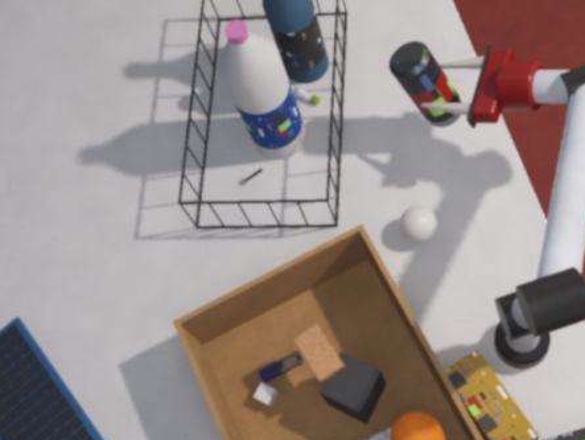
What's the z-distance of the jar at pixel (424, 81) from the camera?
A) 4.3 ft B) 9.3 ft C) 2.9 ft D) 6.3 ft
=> A
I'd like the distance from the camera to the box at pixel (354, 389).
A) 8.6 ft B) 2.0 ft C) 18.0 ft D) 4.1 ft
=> D
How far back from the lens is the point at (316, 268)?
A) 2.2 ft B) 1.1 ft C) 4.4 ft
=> C
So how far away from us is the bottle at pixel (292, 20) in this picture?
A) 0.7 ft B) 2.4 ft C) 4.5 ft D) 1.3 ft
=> C
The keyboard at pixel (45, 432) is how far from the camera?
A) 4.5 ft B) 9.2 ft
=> A
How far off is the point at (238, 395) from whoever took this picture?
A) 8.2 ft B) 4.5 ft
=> B
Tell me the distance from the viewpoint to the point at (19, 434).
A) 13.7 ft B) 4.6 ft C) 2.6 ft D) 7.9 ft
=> B
